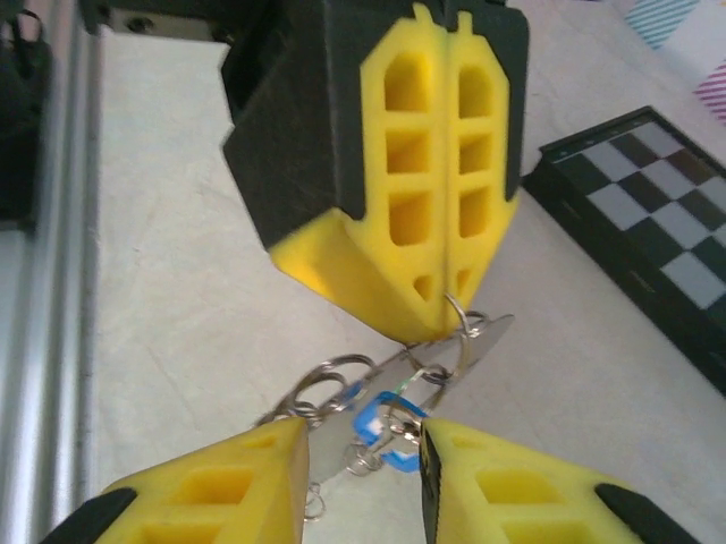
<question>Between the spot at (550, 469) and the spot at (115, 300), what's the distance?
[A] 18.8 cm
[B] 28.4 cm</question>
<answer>B</answer>
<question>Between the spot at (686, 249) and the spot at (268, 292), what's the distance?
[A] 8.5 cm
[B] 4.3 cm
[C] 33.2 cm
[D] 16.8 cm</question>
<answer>C</answer>
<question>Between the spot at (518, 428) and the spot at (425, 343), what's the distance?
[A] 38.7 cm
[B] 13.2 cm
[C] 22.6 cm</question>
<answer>C</answer>
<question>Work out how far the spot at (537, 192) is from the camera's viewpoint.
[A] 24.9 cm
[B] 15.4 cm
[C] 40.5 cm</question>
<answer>C</answer>
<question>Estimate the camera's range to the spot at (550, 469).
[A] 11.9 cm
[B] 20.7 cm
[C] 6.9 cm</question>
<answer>C</answer>
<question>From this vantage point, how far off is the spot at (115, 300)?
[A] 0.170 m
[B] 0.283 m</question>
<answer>B</answer>
